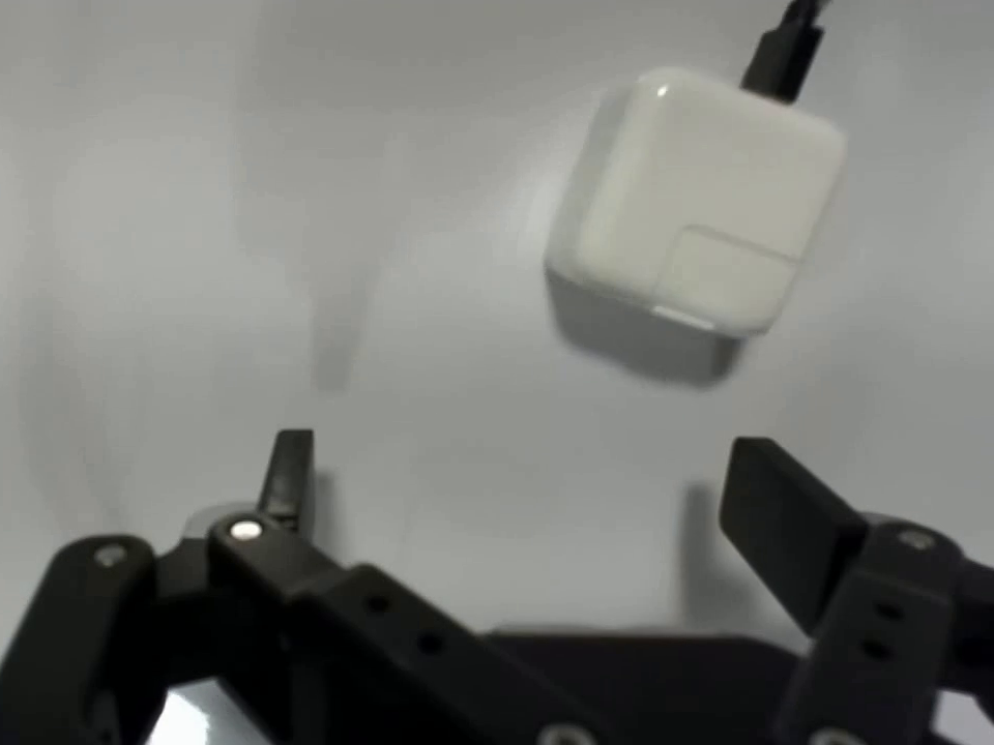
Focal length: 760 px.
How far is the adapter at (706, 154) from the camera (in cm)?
15.0
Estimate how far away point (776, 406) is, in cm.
19.0
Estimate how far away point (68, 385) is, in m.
0.177
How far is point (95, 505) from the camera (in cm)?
18.4
